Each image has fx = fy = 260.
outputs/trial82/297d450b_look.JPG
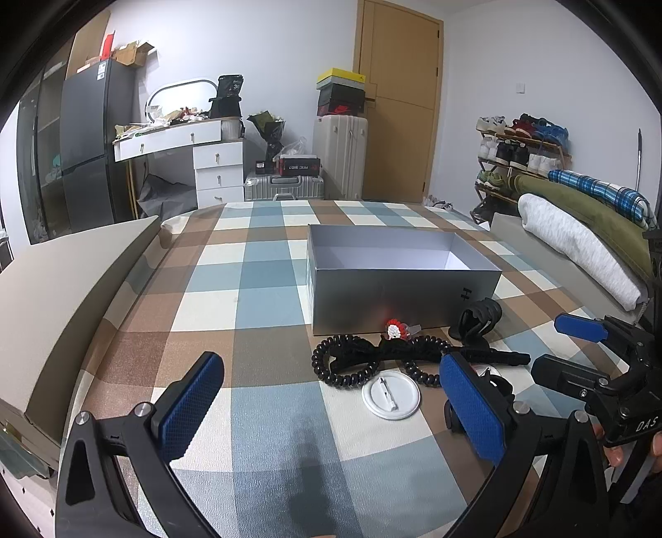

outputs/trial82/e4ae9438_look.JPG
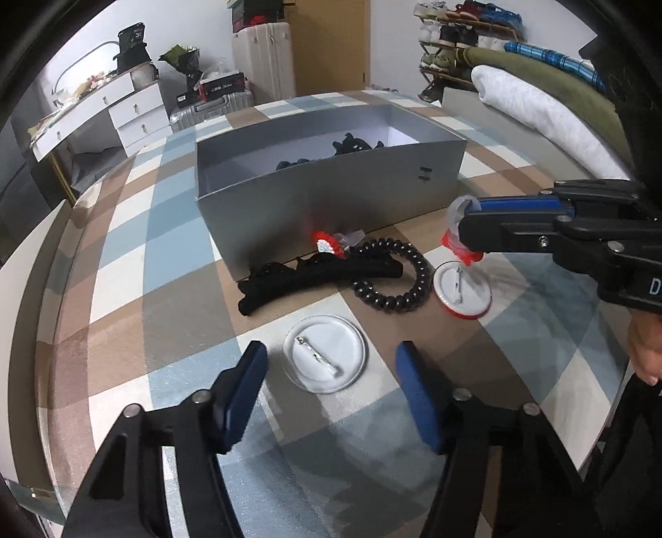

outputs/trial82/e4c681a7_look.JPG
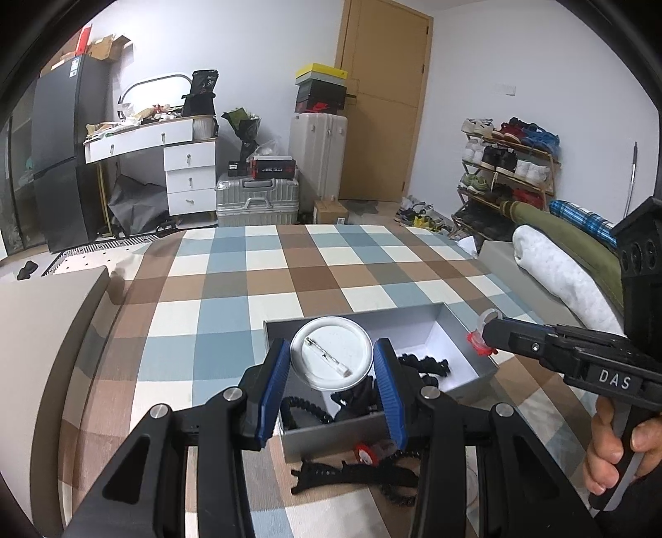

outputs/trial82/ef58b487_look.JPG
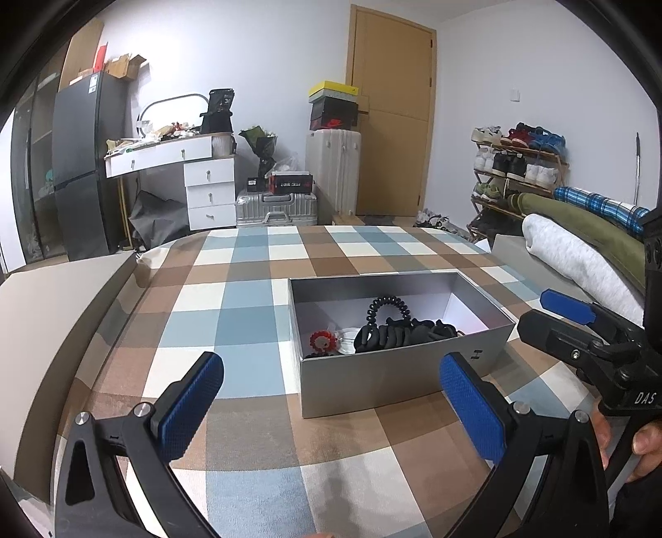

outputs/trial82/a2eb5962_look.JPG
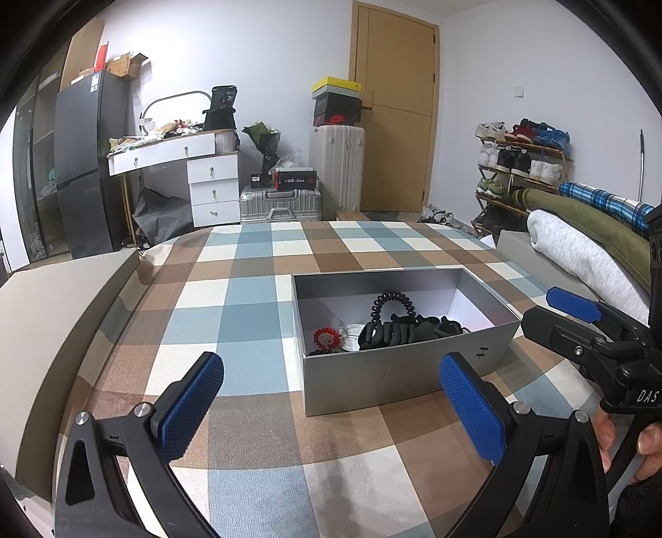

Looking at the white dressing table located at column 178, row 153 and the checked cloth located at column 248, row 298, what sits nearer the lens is the checked cloth.
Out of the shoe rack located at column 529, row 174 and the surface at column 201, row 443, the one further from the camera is the shoe rack located at column 529, row 174.
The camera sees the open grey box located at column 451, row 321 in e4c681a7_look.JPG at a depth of 24 cm.
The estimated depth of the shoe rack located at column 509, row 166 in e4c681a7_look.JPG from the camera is 106 cm.
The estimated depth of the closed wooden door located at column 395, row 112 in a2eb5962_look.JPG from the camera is 185 cm.
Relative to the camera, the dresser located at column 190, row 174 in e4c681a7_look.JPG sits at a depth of 131 cm.
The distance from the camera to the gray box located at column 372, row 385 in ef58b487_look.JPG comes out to 16 cm.
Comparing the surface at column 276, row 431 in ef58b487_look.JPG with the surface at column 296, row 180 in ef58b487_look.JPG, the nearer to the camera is the surface at column 276, row 431 in ef58b487_look.JPG.
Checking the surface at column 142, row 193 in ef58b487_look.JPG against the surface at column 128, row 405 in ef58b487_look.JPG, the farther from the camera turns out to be the surface at column 142, row 193 in ef58b487_look.JPG.
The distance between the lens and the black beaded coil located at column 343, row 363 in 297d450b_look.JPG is 18 cm.
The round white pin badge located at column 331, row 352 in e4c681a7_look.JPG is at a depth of 13 cm.
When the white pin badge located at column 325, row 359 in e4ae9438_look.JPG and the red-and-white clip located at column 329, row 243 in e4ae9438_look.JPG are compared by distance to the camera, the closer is the white pin badge.
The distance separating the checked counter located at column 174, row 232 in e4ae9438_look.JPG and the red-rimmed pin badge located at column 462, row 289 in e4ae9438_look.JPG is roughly 23 cm.
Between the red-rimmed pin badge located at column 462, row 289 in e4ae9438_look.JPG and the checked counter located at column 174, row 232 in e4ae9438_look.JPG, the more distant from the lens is the checked counter.
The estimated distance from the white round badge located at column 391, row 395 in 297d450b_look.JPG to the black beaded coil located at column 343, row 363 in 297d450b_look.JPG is 4 cm.
